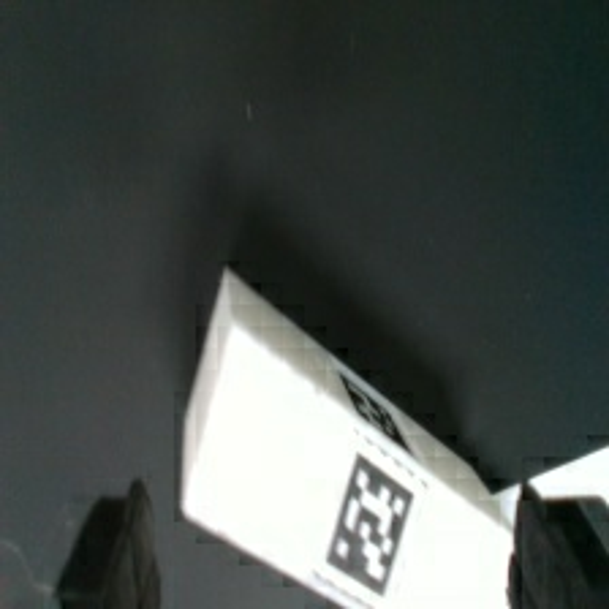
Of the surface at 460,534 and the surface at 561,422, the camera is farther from the surface at 561,422.
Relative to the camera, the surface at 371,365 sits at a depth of 5.8 inches.
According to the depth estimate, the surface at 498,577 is 5.3 inches from the camera.
